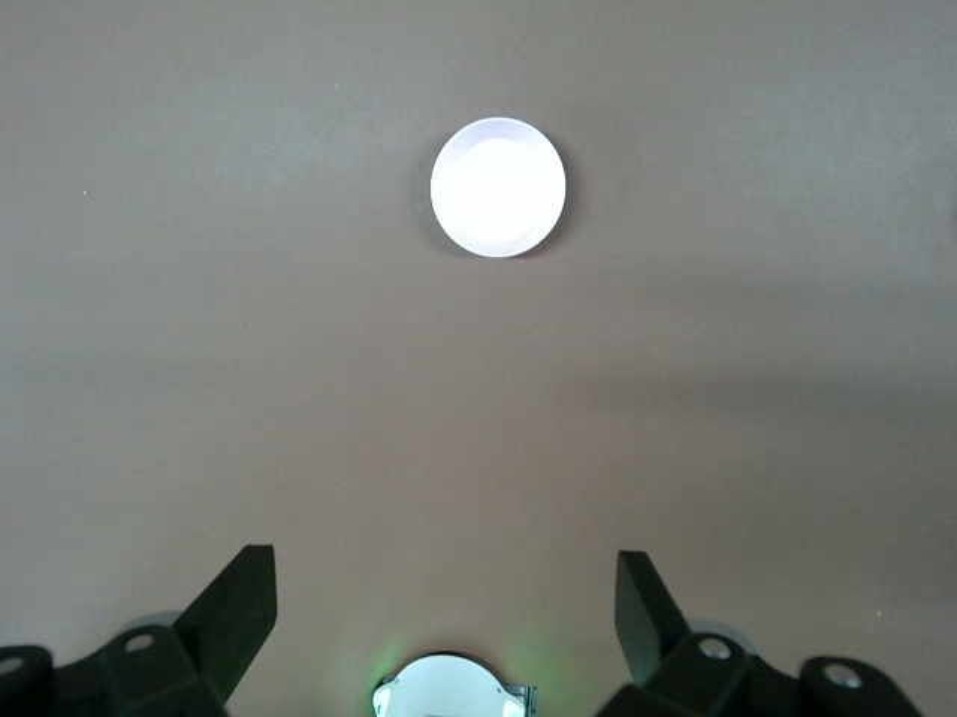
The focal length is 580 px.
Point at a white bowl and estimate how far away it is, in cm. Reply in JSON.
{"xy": [500, 172], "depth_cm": 54.6}
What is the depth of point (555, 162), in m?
0.525
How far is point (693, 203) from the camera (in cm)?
54.2
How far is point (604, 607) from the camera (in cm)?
66.7
